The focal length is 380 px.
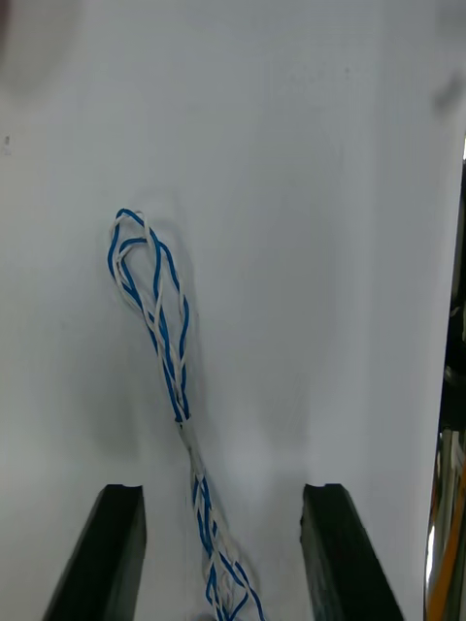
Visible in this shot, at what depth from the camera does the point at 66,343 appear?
112 millimetres

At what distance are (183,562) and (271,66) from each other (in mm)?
153

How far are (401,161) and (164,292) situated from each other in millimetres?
74

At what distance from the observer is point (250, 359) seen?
114 millimetres

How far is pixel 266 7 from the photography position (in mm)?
95

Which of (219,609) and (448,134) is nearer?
(448,134)

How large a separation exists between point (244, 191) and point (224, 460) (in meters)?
0.081

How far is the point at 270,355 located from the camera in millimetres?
114

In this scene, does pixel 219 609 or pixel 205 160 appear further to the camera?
pixel 219 609

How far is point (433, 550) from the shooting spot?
127 millimetres

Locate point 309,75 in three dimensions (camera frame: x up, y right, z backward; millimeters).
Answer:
(61, 22, -98)

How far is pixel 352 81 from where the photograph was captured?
0.324 ft

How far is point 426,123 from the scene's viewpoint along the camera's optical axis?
0.101 meters

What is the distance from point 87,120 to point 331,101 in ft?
0.210

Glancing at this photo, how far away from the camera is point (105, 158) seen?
0.334 feet

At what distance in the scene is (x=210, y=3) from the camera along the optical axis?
9.5 cm

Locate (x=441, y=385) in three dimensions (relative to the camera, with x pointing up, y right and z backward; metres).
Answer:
(-0.023, 0.066, -0.117)

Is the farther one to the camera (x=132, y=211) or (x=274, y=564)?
(x=274, y=564)

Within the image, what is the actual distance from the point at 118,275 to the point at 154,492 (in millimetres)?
70

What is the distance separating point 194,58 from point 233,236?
46mm

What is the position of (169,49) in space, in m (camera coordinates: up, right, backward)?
(0.067, -0.014, -0.097)
